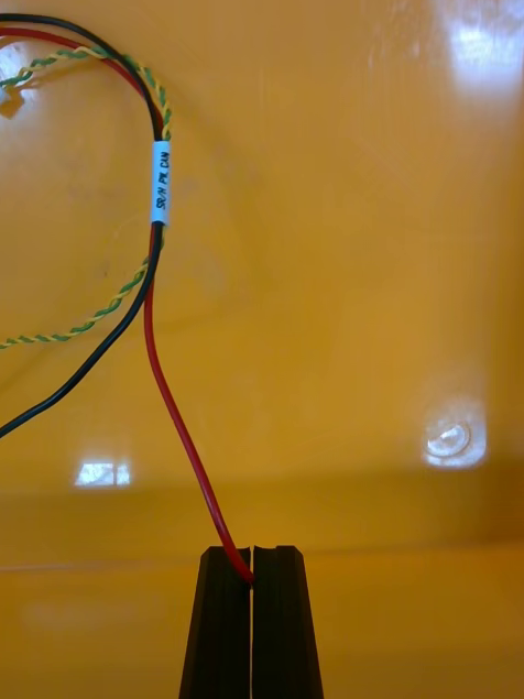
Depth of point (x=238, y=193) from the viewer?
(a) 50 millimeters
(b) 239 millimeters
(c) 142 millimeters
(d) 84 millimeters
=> c
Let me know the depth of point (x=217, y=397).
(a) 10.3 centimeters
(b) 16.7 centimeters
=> b
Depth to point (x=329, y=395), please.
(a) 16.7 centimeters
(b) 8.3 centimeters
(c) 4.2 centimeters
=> a
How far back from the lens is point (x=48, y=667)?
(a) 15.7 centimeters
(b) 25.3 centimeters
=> a
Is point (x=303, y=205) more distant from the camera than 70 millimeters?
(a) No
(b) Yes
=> b
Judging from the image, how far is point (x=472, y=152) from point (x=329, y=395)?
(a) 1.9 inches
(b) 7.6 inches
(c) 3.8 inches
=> c
